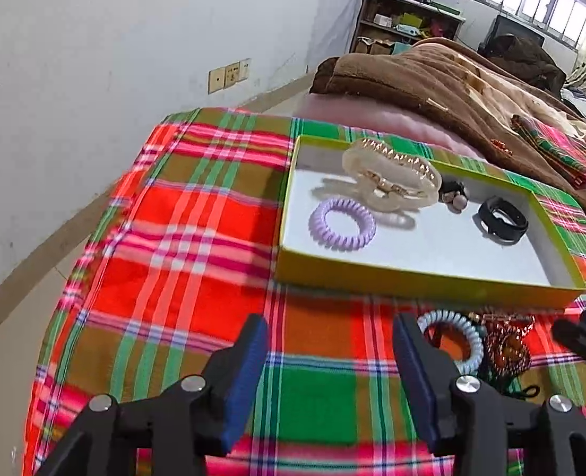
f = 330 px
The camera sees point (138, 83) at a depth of seven hundred eighty-nine millimetres.
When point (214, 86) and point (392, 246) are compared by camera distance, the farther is point (214, 86).
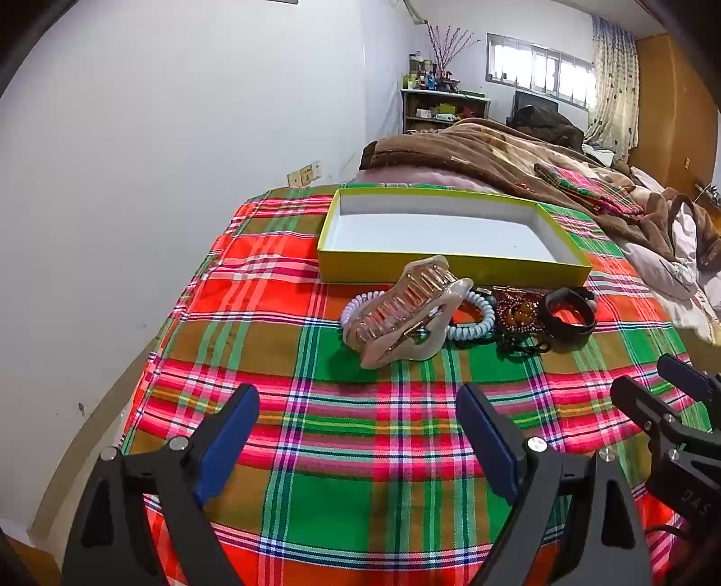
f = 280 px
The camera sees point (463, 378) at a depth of one hundred seventy-two millimetres.
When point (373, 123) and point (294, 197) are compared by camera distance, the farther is point (373, 123).
